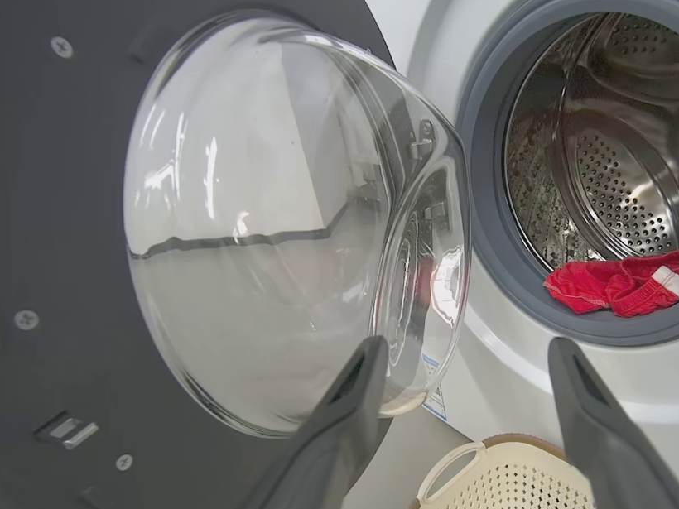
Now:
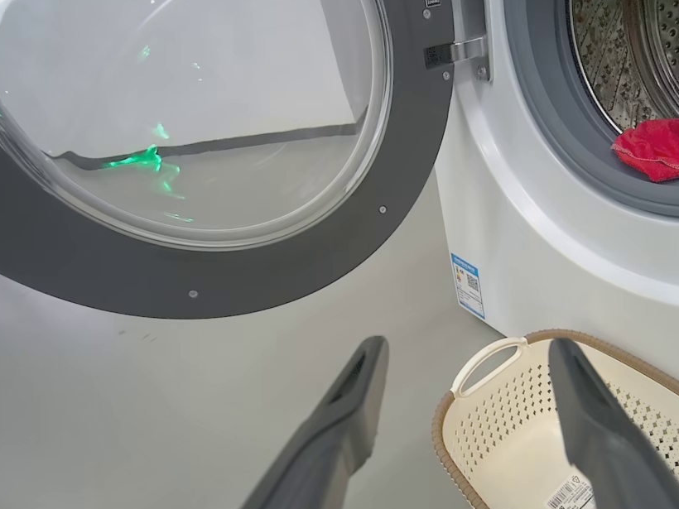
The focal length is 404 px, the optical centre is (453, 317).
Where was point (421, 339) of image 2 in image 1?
[387, 442]
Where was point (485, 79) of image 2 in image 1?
[446, 230]
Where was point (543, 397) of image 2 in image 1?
[503, 497]
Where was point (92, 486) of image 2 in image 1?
out of view
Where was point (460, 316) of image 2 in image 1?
[425, 420]
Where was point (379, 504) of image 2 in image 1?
out of view
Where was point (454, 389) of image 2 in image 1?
[420, 496]
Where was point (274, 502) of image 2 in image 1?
on the gripper
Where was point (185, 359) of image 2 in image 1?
hidden
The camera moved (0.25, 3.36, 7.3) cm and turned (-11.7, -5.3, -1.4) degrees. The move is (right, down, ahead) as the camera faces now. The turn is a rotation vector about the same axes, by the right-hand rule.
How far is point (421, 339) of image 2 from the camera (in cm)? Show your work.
Match in image 1: (387, 442)
Lens distortion: small
Without the rotation = (387, 442) rotated by (11.7, 5.3, 1.4) degrees = (425, 354)
Disparity in y = 354 - 339 = 15 px
Pixels from centre = 354 - 317 = 37 px
Depth = (focal length * move down - pixels from centre * move ahead) / disparity = (404 * 3.36 - 37 * 7.3) / 15 = (1357.44 - 270.1) / 15 = 1087.34 / 15 = 72.5 cm
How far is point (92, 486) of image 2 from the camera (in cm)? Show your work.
Match in image 1: out of view, so can't triangulate
Estimated depth ≈ 56.6 cm
